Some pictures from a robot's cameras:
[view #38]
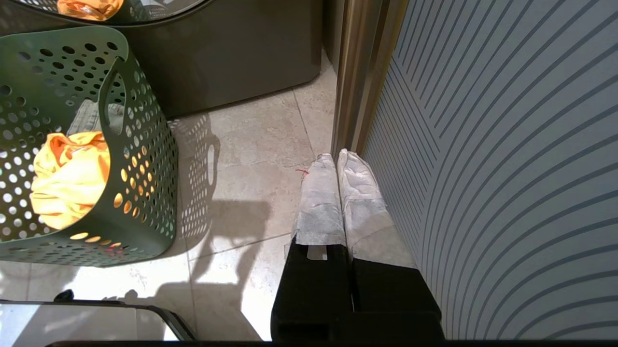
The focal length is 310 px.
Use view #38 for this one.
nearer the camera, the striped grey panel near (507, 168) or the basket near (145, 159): the striped grey panel
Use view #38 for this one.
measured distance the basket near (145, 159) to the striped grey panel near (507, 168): 54.4 centimeters
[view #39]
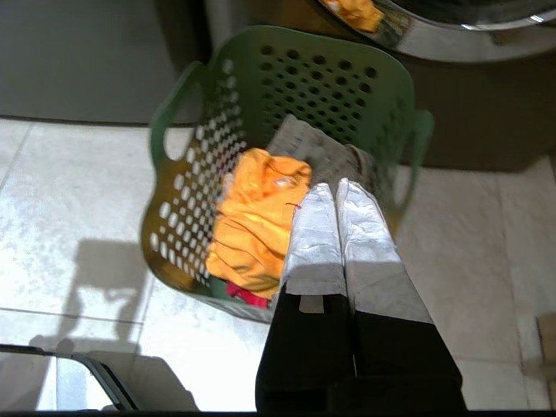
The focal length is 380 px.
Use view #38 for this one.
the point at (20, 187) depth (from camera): 56.8 centimeters
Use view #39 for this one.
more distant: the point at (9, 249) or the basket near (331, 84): the point at (9, 249)
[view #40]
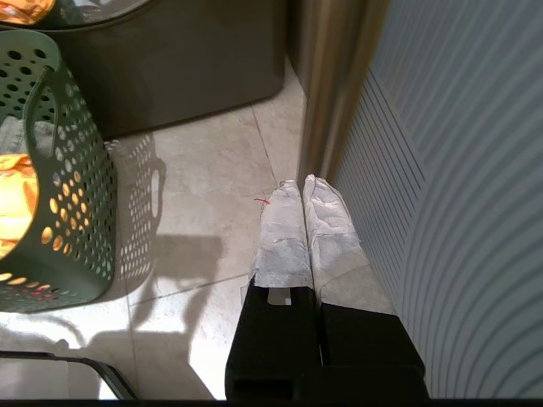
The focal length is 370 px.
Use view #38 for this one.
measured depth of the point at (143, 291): 63.9 centimeters
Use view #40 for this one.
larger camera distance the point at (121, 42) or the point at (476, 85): the point at (121, 42)
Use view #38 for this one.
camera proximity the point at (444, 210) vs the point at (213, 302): the point at (444, 210)
